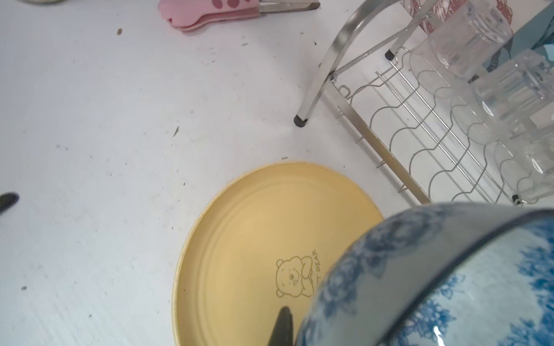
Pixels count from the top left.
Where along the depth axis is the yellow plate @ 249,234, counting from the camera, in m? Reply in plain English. Measured from the camera, the yellow plate @ 249,234 is 0.233 m away.
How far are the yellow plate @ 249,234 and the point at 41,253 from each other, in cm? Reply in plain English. Taking depth into account, the yellow plate @ 249,234 and the point at 41,253 are 15.9 cm apart.
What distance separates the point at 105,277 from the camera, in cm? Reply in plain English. Along the camera's viewing axis, the point at 105,277 is 22.3 cm out.
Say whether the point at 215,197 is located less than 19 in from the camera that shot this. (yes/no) Yes.
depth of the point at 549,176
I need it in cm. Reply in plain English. Looking through the camera, the point at 549,176 is about 28.2 cm away.
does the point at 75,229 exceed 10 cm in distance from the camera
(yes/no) Yes.
